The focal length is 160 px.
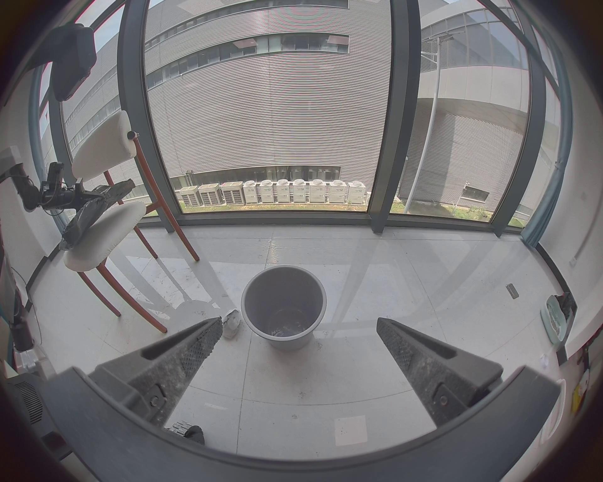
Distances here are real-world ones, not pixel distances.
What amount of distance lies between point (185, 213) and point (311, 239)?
475 millimetres

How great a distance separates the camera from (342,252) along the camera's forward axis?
40.7cm

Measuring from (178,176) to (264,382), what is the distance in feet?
1.98

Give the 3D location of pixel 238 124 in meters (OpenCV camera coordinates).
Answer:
(-0.163, -0.304, 0.353)

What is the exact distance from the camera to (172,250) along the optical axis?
0.41 metres

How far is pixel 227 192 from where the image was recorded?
0.48m

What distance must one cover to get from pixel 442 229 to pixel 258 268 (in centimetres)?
63.8

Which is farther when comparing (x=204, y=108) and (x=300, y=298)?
(x=204, y=108)

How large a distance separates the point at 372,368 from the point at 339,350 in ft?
0.21

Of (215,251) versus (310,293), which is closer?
(310,293)

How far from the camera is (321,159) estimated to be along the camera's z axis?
412mm

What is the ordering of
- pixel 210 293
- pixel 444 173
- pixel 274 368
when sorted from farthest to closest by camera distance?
pixel 444 173, pixel 210 293, pixel 274 368

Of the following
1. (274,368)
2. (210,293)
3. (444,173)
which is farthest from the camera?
(444,173)

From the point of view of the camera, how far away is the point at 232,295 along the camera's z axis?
314mm

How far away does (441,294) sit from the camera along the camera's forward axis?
29.6 cm

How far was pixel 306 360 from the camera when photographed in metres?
0.22

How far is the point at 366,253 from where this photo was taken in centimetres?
40.3

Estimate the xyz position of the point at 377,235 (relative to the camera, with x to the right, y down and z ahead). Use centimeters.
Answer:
(22.5, -1.8, 45.8)

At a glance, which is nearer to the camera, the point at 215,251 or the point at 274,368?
the point at 274,368

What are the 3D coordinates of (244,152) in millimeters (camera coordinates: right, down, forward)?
(-155, -246, 402)

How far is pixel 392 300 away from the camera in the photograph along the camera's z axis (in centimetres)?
29.8

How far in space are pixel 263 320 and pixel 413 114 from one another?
507 mm

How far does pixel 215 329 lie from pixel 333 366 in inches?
8.76
